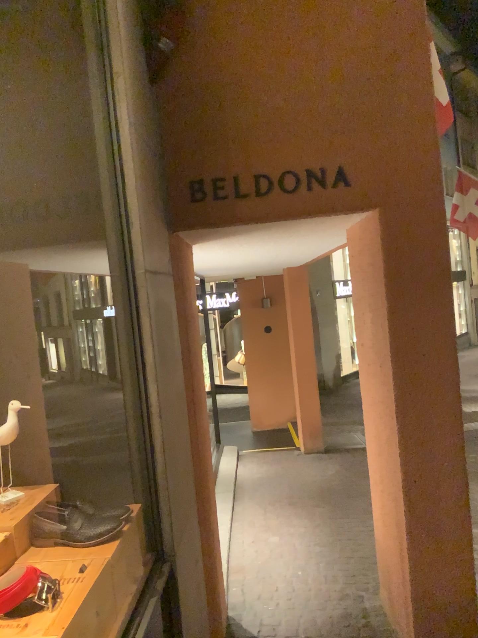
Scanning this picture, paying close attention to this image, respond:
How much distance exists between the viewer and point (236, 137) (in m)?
2.32

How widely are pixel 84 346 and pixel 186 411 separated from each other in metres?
0.67

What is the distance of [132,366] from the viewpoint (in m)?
1.83

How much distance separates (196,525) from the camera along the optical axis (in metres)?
2.51

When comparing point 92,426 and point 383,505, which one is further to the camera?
point 383,505

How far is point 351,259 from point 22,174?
1730 mm

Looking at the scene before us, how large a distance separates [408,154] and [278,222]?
2.06 ft

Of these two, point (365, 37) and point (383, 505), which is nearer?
point (365, 37)

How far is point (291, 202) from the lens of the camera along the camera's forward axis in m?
2.33

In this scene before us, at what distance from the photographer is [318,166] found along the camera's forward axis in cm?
232

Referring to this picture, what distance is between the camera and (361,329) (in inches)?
111

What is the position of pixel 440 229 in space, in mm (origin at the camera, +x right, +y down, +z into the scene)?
(888, -362, 2322)

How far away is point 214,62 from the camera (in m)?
2.30

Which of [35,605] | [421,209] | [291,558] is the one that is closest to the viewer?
[35,605]

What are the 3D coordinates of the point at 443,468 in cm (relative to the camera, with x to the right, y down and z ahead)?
(91, 69, 236)

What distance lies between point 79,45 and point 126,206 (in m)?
0.56

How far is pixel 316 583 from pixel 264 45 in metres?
3.09

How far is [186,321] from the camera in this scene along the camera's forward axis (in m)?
2.44

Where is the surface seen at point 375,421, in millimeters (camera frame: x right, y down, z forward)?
(651, 514, 2500)

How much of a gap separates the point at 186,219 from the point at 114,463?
1.08m

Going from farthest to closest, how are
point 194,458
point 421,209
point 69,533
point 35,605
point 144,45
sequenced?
point 194,458 > point 421,209 > point 144,45 > point 69,533 > point 35,605

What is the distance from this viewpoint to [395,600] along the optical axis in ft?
8.05

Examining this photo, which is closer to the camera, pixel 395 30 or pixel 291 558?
pixel 395 30
